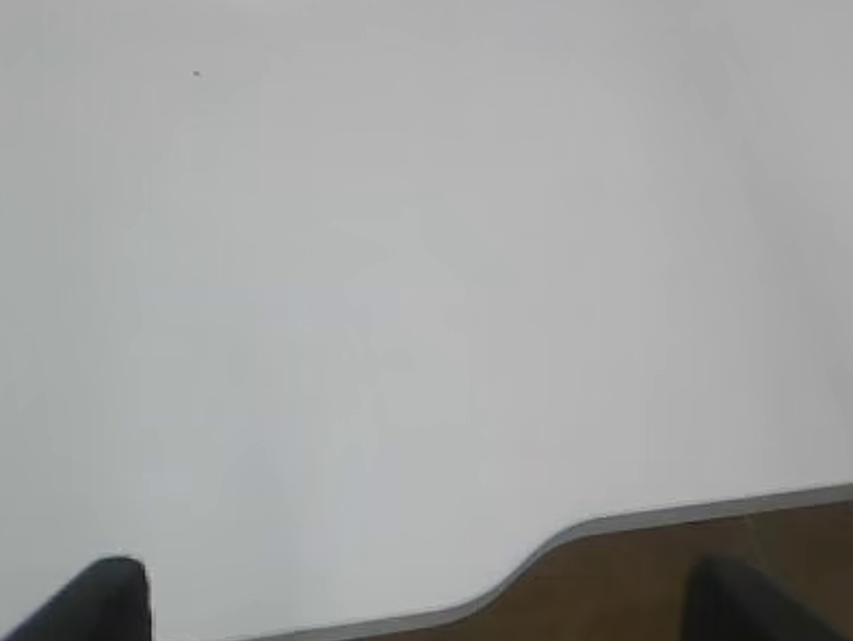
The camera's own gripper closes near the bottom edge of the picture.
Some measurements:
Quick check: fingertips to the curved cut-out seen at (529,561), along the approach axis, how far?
Roughly 228 mm ahead of the tips.
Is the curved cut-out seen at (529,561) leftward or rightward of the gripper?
The answer is right.
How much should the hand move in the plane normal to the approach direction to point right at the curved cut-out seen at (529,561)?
Move 43 mm to the right and 132 mm down.
